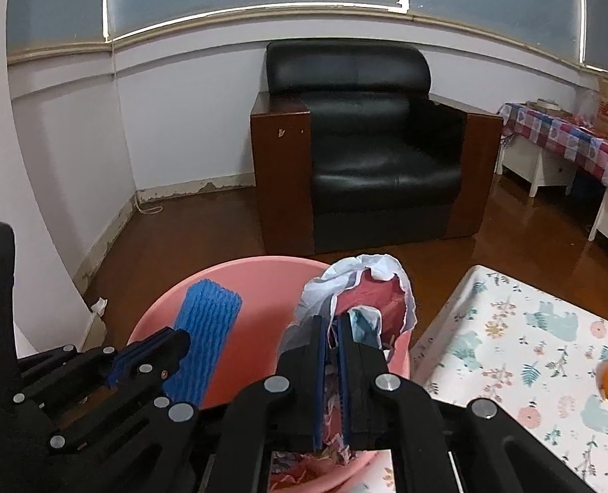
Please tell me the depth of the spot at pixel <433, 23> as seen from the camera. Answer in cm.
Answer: 121.5 cm from the camera.
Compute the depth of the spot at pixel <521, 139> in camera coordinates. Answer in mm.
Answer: That's 1497 mm.
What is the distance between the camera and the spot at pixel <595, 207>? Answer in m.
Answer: 1.367 m or so.
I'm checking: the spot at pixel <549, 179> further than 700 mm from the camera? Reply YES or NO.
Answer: YES.
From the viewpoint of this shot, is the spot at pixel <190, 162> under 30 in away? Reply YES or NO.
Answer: NO.
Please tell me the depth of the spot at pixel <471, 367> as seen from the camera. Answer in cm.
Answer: I'd say 21.6 cm.
